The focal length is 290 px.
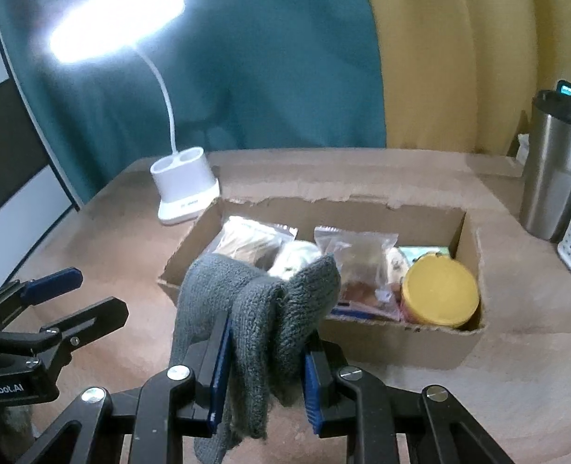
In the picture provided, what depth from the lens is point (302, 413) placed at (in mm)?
182

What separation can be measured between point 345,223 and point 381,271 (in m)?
0.07

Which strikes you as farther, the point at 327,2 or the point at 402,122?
the point at 402,122

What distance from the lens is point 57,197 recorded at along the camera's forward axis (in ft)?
1.67

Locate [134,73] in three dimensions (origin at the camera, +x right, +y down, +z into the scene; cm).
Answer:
(-30.5, -33.4, 46.9)

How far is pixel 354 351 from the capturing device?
19.4 centimetres

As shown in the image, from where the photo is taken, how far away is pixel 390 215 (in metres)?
0.25

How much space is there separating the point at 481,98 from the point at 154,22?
0.47 metres

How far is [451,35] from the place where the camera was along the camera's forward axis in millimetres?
279

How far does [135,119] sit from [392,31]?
55.8 cm

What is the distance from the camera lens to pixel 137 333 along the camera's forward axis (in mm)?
263

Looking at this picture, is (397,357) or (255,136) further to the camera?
(255,136)

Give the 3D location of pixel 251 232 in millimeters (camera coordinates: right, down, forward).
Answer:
(-33, 0, 274)

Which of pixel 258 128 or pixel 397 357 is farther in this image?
pixel 258 128

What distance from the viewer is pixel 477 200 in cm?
32.2

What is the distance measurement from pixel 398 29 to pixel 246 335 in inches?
16.86

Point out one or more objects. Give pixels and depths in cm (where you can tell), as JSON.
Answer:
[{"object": "steel tumbler", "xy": [556, 176]}, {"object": "cardboard box", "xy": [384, 344], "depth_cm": 17.2}, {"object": "snack bag", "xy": [361, 255], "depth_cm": 21.7}, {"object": "yellow-lidded jar", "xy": [440, 293], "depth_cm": 16.6}, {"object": "grey knitted glove", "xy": [258, 311], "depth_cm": 9.5}]

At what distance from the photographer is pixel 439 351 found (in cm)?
16.1
